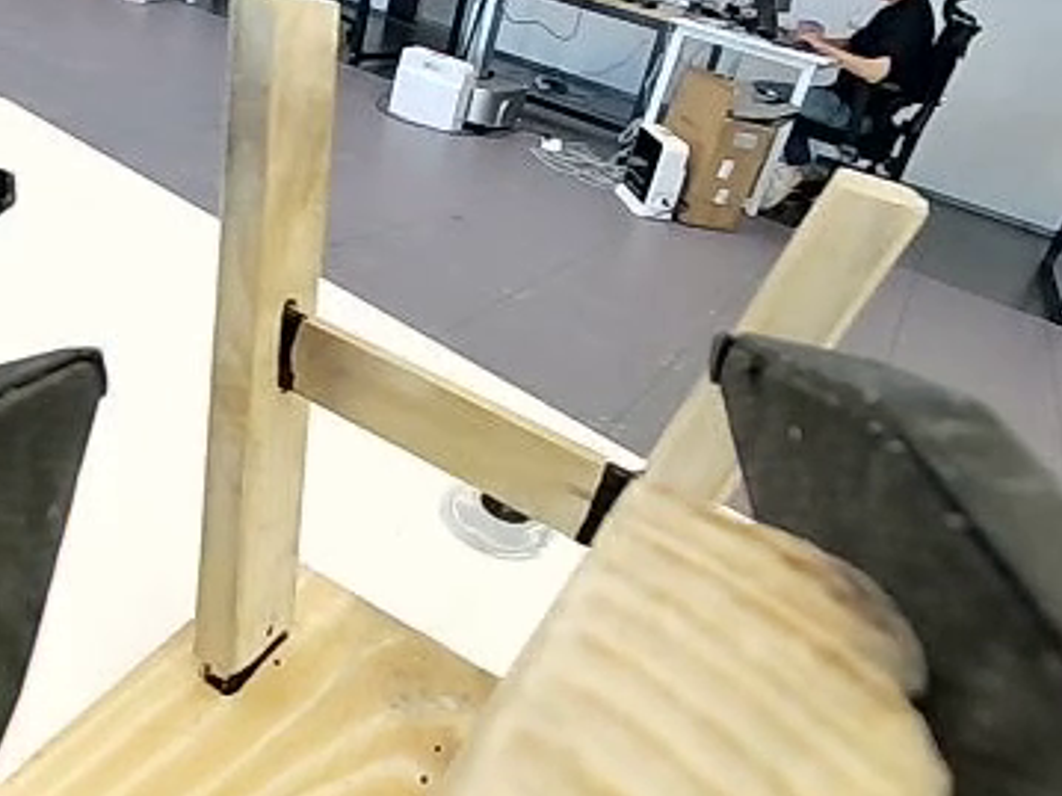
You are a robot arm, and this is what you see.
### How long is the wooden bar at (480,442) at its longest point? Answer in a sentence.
Judging from the image, the wooden bar at (480,442) is about 0.085 meters long.

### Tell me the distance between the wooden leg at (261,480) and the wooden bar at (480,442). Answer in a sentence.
Taking depth into account, the wooden leg at (261,480) and the wooden bar at (480,442) are 0.071 meters apart.

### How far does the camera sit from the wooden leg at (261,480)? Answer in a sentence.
The wooden leg at (261,480) is at a depth of 0.253 meters.

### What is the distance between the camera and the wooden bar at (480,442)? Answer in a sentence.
Measured from the camera, the wooden bar at (480,442) is 0.219 meters away.

